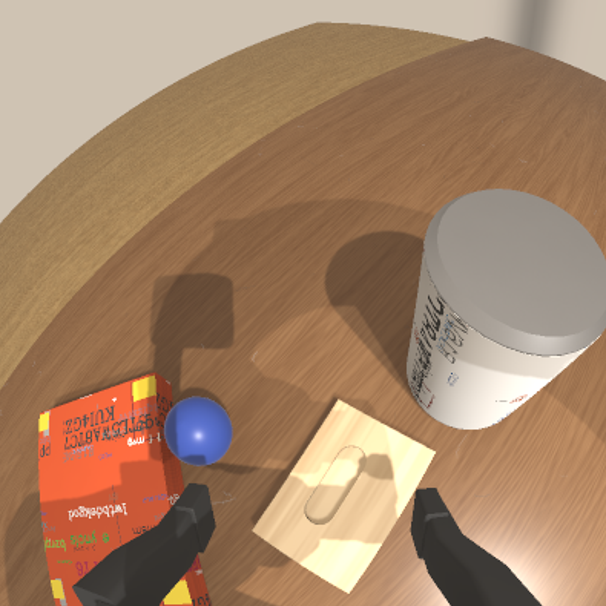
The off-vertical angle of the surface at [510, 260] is 90 degrees.
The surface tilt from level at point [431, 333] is 90 degrees.
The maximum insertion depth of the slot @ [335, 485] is 4mm.
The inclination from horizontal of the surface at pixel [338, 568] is 0 degrees.
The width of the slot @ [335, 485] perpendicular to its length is 16mm.
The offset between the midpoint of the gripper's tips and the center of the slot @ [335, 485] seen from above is 15mm.
